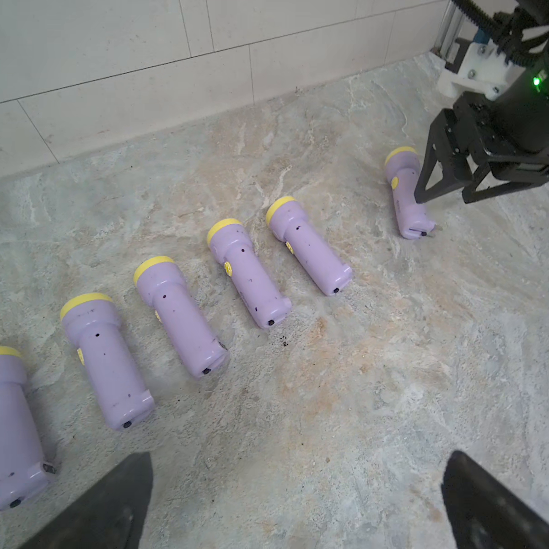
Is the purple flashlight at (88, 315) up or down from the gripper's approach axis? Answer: down
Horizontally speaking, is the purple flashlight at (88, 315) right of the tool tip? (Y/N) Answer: N
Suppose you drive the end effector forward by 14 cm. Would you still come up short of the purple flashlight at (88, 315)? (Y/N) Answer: Y
